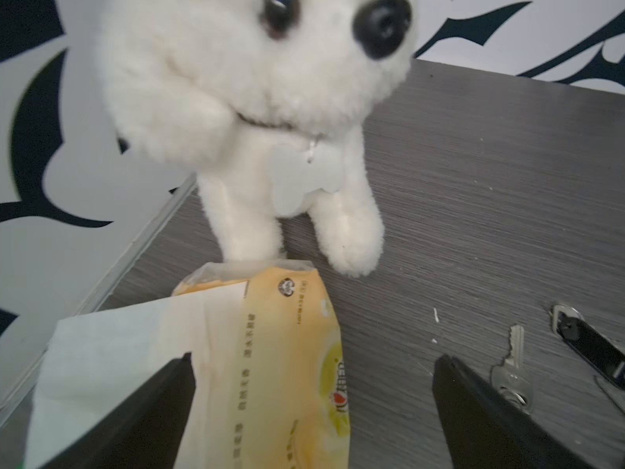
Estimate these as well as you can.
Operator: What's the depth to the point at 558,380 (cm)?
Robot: 17.7 centimetres
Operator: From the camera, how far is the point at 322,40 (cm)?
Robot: 9.8 centimetres
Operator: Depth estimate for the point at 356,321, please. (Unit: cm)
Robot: 19.6 centimetres
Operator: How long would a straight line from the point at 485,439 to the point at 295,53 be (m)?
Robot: 0.133 metres
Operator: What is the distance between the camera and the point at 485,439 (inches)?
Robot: 2.8 inches
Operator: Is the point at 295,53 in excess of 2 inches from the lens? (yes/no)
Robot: yes
